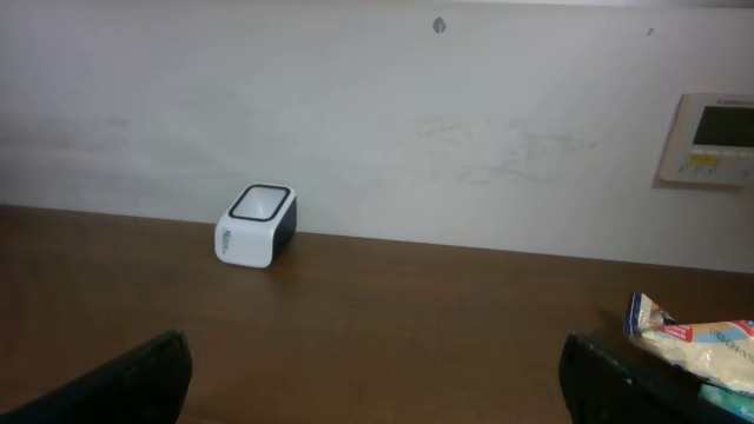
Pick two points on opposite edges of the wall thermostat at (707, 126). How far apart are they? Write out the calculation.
Physical size ≈ 12.9 cm
Edge pixels: (706, 182), (709, 93)
Apparent size = sqrt((709 - 706)^2 + (182 - 93)^2) = 89 px
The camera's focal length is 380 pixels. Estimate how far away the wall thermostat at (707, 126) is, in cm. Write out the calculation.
Depth = focal length * physical size / apparent size = 380 * 12.9 / 89 = 55.1 cm
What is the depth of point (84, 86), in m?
0.638
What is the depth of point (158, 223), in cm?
68.6
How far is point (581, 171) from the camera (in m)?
0.583
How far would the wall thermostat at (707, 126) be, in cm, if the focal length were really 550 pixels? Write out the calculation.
Depth = focal length * physical size / apparent size = 550 * 12.9 / 89 = 79.7 cm
